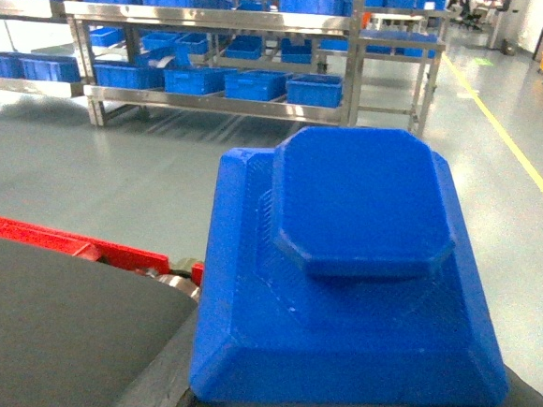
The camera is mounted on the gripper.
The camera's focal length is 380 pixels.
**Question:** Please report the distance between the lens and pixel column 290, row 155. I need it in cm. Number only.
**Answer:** 6.1

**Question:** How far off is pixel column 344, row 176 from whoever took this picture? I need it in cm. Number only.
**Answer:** 6.1

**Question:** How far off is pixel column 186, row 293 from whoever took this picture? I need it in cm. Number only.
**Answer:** 43.5

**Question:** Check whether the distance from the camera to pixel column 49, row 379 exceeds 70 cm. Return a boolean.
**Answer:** false

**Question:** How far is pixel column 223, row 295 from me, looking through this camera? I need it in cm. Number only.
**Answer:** 6.1

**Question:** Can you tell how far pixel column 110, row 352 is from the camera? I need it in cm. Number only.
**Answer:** 34.7

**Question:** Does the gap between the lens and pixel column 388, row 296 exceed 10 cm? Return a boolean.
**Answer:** false

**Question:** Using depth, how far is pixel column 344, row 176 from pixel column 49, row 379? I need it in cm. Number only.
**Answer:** 35.1

